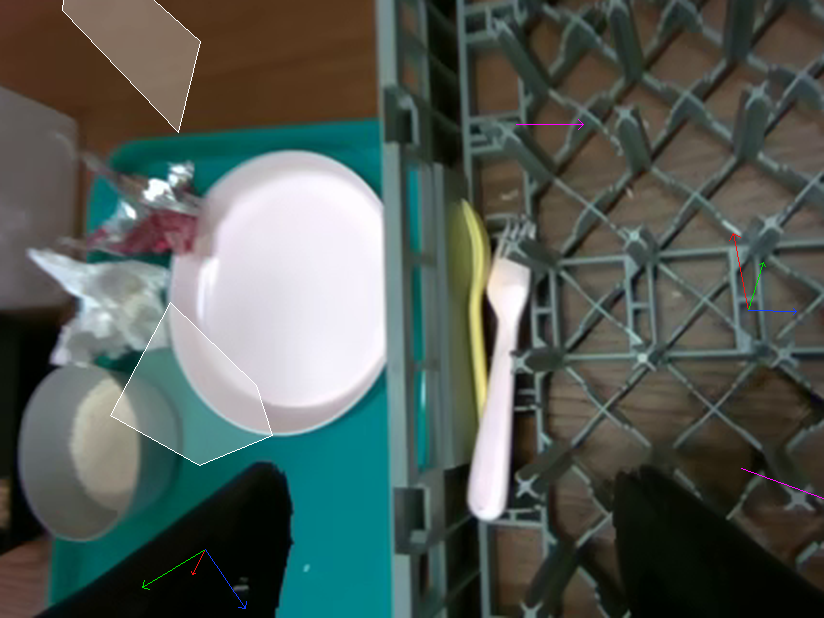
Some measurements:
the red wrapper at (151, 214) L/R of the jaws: left
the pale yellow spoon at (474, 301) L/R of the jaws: right
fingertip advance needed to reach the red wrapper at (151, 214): 33.1 cm
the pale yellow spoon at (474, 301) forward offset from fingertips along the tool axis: 23.3 cm
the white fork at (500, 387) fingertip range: 23.9 cm
